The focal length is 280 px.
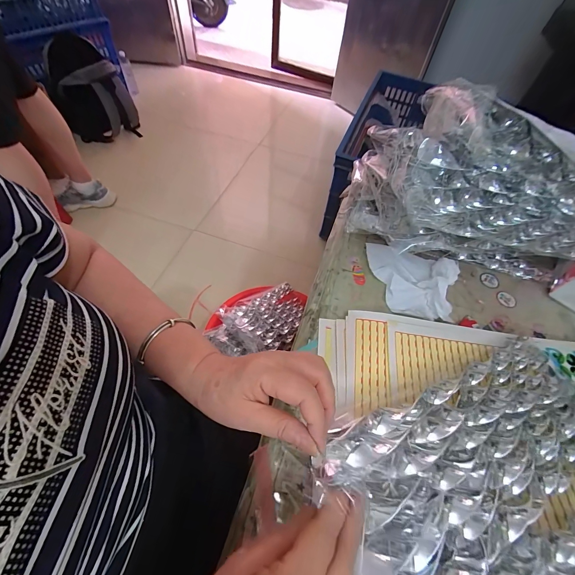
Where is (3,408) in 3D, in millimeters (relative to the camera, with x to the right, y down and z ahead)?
(-140, 60, 139)

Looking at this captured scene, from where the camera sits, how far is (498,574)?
22.0cm

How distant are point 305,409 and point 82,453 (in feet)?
0.454

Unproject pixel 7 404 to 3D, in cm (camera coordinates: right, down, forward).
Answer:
(-14.0, 5.8, 14.1)

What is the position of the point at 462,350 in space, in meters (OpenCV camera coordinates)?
(0.210, 0.076, 0.339)

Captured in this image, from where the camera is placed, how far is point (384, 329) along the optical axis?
347mm

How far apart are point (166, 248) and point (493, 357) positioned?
1261mm

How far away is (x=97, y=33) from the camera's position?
149.9cm

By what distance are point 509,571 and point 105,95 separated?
204.7 centimetres

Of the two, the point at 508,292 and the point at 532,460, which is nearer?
the point at 532,460

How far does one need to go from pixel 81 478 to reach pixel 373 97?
5.731ft

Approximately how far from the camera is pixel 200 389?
0.229m

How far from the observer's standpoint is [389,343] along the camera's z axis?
1.113ft

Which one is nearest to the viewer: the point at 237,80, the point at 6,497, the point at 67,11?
the point at 6,497

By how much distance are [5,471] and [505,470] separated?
356mm

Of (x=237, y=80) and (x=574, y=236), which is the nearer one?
(x=574, y=236)

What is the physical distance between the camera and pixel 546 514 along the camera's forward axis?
9.75 inches

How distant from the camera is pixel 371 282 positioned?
0.404 m

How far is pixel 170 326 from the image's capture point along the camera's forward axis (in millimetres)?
270

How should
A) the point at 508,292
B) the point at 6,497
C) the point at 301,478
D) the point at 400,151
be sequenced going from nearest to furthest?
the point at 6,497, the point at 301,478, the point at 400,151, the point at 508,292

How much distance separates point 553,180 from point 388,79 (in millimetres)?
1532

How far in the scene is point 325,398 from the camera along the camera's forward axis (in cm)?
22.0

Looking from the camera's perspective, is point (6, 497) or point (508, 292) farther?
point (508, 292)
